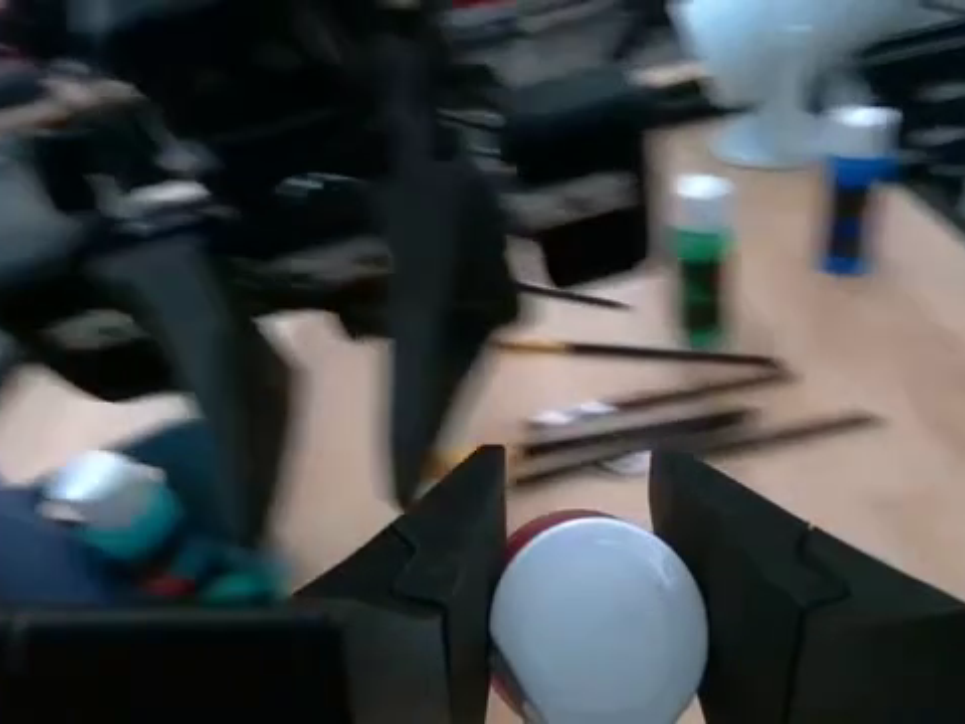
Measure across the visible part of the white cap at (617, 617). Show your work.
True span ≈ 2.6 cm
Edges: (491, 617), (706, 617)
Span in pixels = 706 − 491 = 215 px
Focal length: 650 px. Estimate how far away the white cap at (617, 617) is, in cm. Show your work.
Distance = focal length × true span / span in pixels = 650 × 2.6 / 215 = 7.9 cm
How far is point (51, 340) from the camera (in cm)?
18.8
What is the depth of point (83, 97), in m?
1.785
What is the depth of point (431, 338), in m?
0.148
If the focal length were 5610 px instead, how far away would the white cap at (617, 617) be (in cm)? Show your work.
Distance = focal length × true span / span in pixels = 5610 × 2.6 / 215 = 67.8 cm
